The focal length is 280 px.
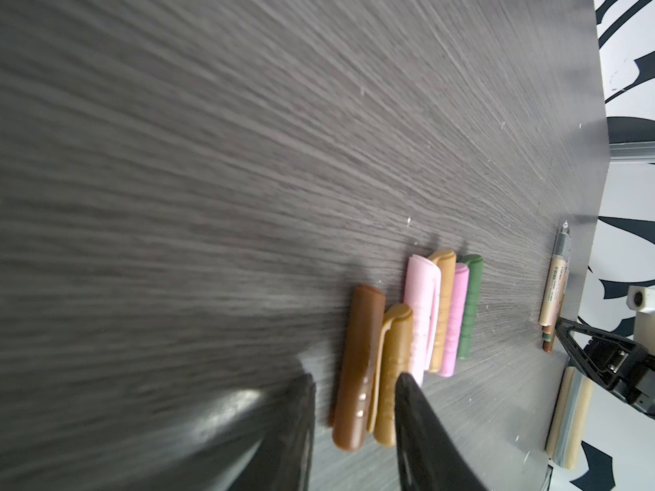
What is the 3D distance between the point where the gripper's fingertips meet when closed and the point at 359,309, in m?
0.03

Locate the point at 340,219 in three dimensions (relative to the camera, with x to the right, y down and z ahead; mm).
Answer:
(5, -9, 98)

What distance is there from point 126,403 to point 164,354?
0.01 m

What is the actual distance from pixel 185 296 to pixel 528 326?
1.162 ft

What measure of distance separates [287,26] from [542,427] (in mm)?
662

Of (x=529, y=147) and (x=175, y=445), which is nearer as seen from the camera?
(x=175, y=445)

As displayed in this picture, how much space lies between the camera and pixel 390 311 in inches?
4.66

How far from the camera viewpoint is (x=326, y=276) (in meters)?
0.10

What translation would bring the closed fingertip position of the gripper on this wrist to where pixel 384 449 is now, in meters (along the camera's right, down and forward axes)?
(0.021, 0.050, 0.046)

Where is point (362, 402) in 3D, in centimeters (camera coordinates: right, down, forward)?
(1.4, 5.5, 10.4)

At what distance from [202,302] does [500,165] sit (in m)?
0.20

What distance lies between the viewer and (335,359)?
0.11m

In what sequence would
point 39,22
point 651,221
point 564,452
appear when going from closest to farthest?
1. point 39,22
2. point 564,452
3. point 651,221

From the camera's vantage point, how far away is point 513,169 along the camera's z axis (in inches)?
7.65

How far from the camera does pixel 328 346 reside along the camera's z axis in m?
0.10

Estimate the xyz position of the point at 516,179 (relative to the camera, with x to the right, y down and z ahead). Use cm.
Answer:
(15.0, -4.9, 20.2)

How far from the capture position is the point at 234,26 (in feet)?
0.22

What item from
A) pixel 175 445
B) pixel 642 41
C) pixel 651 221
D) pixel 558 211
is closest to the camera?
pixel 175 445

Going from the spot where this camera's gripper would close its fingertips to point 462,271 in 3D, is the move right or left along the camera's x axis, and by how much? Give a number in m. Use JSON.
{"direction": "right", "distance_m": 0.065}

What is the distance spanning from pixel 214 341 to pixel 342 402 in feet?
0.18

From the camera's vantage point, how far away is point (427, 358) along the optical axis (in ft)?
0.43

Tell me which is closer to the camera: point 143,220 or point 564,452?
point 143,220

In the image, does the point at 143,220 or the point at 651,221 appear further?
the point at 651,221

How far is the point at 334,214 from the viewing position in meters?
0.10

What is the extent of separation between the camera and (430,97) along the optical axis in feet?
0.39

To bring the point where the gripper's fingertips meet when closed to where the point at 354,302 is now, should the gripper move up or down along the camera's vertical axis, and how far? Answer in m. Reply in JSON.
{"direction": "up", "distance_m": 0.027}

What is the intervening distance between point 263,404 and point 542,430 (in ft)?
2.02
